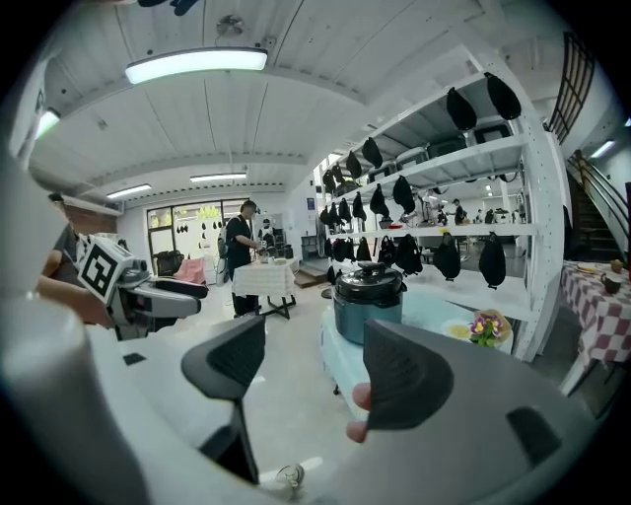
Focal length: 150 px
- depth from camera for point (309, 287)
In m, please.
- 3.033 m
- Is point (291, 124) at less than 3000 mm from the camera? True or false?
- True
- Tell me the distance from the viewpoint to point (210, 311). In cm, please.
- 215.0 cm
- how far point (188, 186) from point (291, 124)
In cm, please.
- 356.8 cm
